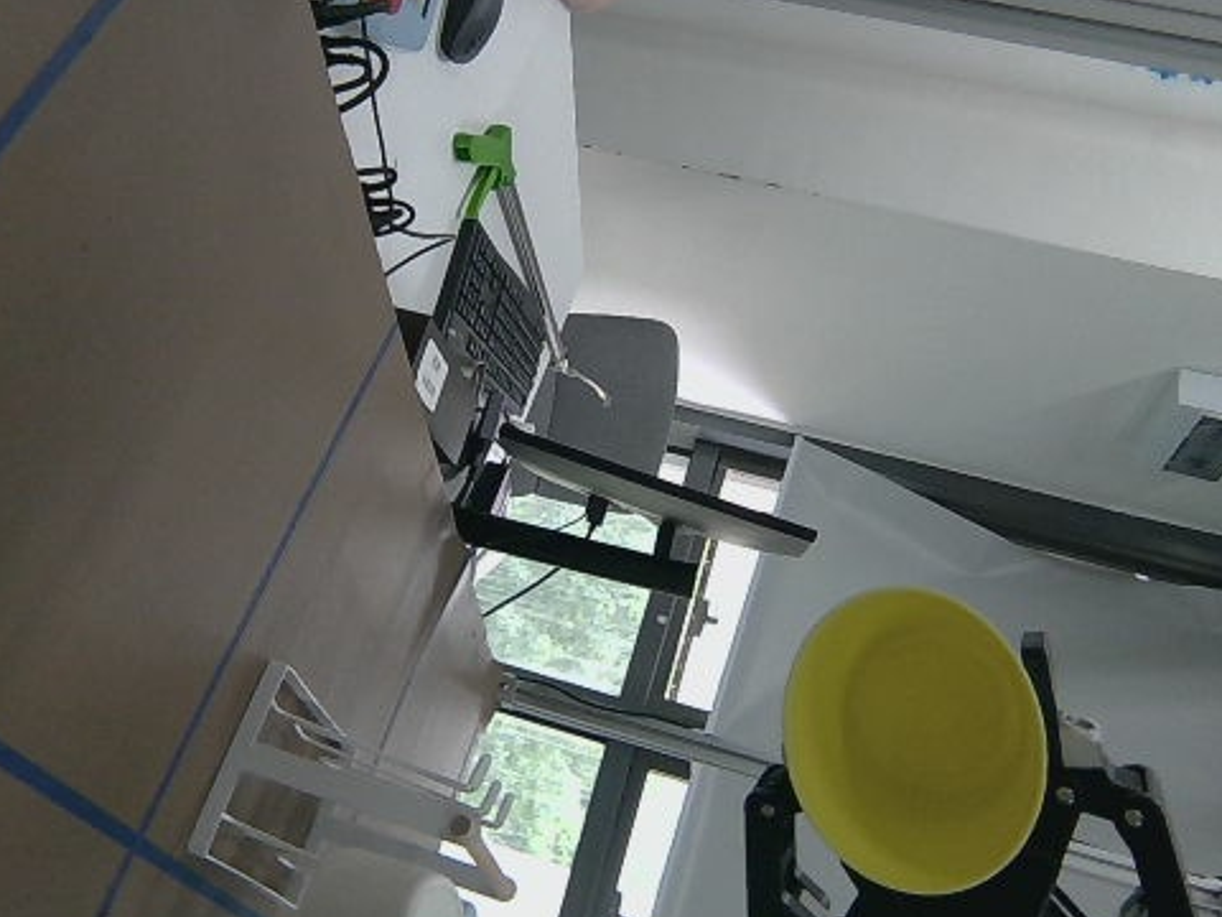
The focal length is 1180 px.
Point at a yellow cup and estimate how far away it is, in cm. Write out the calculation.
Location: (917, 755)
Endpoints: (915, 589), (915, 892)
Apparent size = 892 - 589 = 303 px
Physical size ≈ 9.4 cm
Distance from the camera = focal length · physical size / apparent size = 1180 · 9.4 / 303 = 36.6 cm
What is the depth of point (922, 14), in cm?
50.8
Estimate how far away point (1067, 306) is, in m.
2.45
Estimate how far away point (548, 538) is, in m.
1.37
